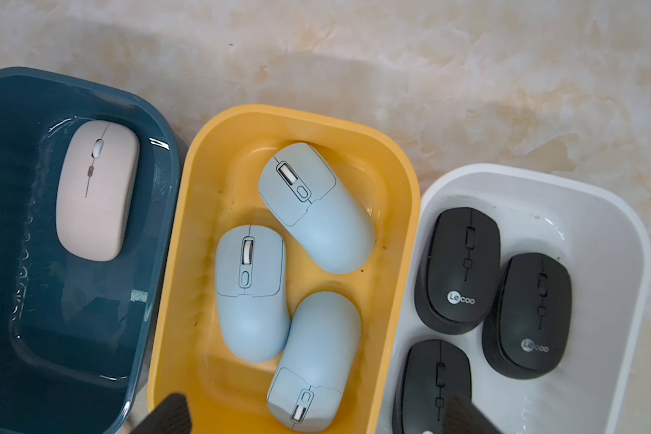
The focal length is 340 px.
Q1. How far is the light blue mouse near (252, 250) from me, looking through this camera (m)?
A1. 0.266 m

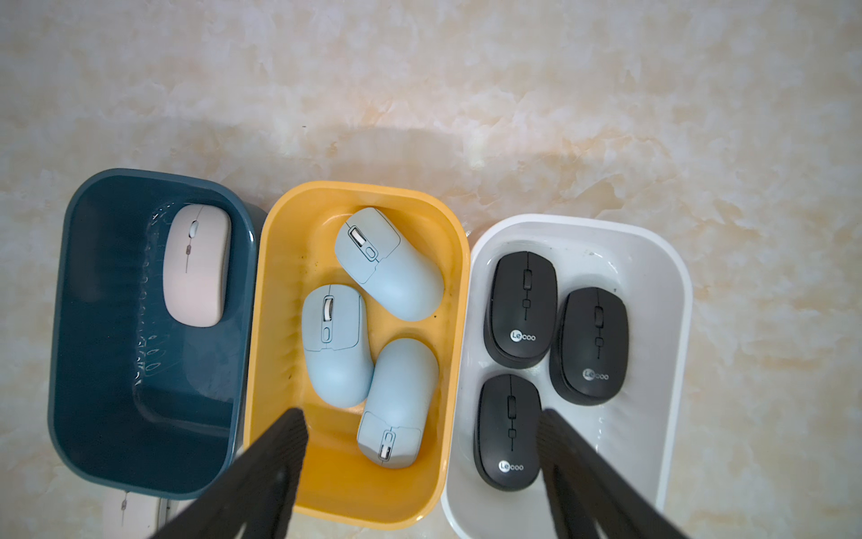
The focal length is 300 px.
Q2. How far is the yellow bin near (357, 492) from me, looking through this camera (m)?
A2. 0.255 m

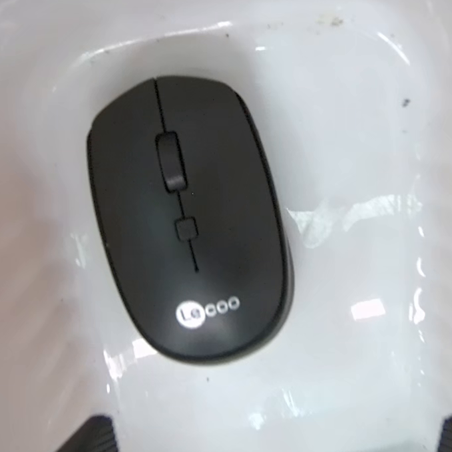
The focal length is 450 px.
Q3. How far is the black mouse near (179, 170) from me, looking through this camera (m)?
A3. 0.134 m

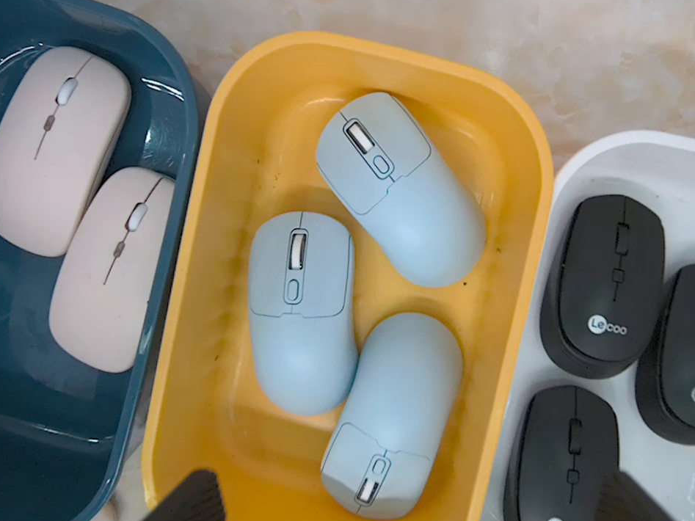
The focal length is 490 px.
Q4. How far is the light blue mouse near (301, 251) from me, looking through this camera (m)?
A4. 0.265 m

